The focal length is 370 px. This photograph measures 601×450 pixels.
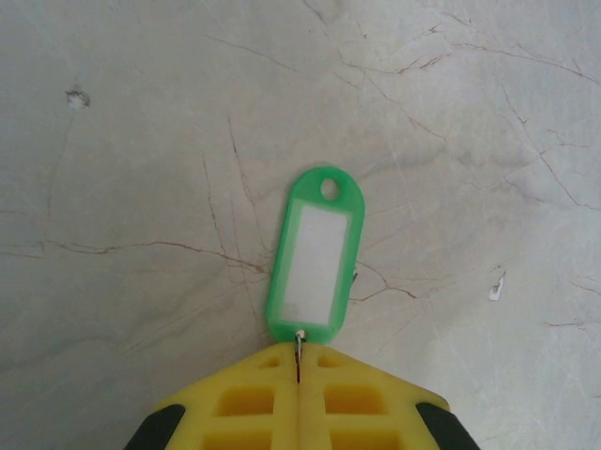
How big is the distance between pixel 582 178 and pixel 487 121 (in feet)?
0.192

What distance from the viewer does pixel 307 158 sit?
3.78 inches

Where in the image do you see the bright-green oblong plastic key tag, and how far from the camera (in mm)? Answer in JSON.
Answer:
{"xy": [315, 258], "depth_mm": 98}

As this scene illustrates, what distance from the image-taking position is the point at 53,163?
0.073 metres

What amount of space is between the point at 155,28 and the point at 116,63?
0.038 feet

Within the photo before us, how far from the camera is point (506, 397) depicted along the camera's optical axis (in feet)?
0.441

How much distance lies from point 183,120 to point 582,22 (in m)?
0.159

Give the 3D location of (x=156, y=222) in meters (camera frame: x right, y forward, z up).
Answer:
(-0.031, 0.081, 0.001)

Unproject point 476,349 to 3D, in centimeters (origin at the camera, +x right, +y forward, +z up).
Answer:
(6.3, 12.6, -4.3)

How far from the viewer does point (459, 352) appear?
0.404 ft

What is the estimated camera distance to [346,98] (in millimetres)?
100

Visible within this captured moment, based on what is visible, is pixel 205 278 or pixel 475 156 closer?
pixel 205 278

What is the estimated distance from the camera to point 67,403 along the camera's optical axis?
0.076 meters

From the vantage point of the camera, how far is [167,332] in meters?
0.083

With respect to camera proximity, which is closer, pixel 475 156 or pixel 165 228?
pixel 165 228

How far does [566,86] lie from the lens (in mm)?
140

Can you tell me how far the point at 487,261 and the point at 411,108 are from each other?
5.9 centimetres
